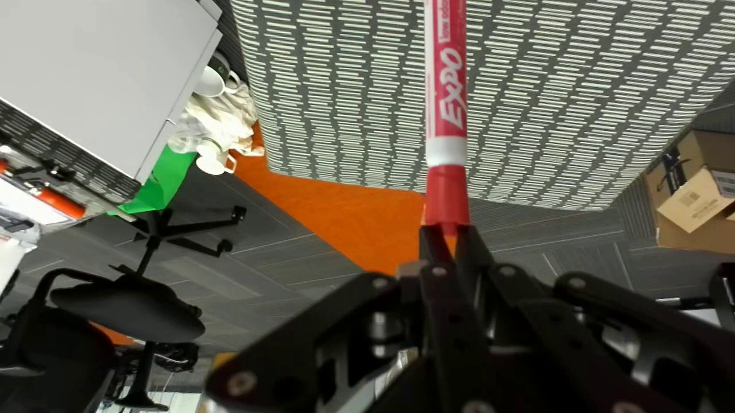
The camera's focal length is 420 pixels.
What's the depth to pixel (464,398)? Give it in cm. About 7.2 cm.
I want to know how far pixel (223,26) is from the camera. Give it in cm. Its depth is about 101.8 cm.
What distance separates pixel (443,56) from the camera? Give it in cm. Estimated at 18.2 cm.
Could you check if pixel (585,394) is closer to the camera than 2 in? No
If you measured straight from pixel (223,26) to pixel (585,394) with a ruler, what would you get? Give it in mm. Estimated: 1126 mm.
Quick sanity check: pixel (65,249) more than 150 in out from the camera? No
